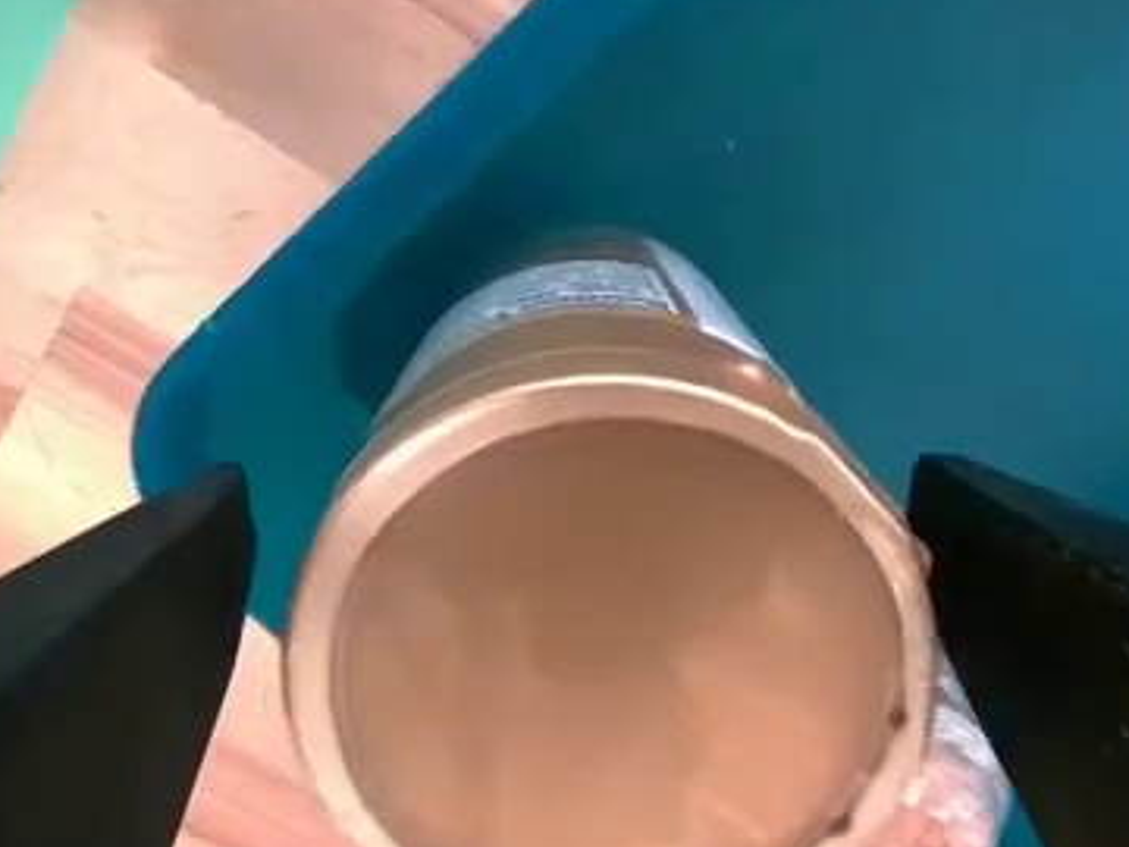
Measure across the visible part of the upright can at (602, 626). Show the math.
True span ~ 5.4 cm
Edges: (350, 832), (836, 436)
Apparent span = sqrt((836 - 350)**2 + (832 - 436)**2) = 627 px
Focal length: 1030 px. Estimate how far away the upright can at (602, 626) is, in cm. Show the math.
Distance from the camera = focal length * true span / apparent span = 1030 * 5.4 / 627 = 8.9 cm
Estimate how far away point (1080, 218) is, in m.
0.188
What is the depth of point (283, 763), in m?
0.224
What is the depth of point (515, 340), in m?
0.099
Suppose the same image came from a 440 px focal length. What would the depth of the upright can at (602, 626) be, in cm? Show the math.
Distance from the camera = focal length * true span / apparent span = 440 * 5.4 / 627 = 3.8 cm
